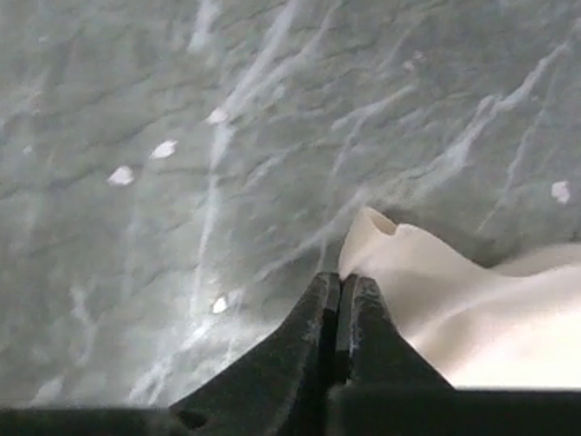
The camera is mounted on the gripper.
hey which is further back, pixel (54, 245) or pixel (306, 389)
Pixel (54, 245).
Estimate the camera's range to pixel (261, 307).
0.160m.
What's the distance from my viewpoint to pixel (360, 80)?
0.141m.
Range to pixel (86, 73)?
0.145m.
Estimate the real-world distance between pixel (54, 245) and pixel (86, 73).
0.038m.
